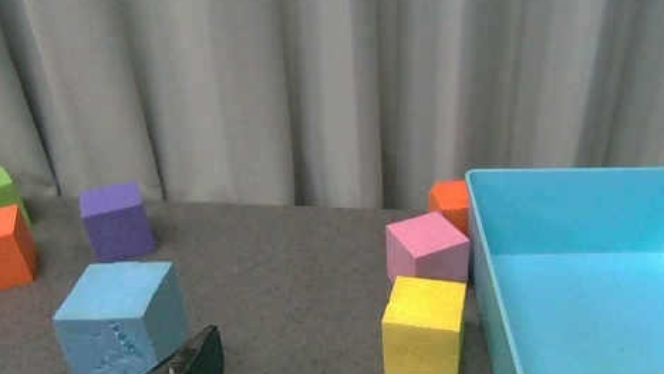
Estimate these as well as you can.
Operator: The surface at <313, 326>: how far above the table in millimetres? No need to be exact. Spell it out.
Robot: Zero millimetres.
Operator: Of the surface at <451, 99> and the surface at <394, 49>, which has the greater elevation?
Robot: The surface at <394, 49>.
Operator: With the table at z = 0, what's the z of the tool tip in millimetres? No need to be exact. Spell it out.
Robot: Two hundred eighty millimetres.
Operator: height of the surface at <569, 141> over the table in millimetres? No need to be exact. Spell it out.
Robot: Eighty-nine millimetres.
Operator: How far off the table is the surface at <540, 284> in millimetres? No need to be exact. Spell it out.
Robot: Zero millimetres.
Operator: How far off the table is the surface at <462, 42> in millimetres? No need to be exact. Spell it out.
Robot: Two hundred two millimetres.
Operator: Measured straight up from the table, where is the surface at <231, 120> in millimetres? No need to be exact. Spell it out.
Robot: One hundred fifteen millimetres.
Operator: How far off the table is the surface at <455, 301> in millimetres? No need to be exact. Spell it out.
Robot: Sixty-three millimetres.
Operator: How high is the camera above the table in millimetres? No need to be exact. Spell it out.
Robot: Three hundred fifty millimetres.
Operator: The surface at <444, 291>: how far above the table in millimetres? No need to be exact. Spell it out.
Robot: Sixty-three millimetres.
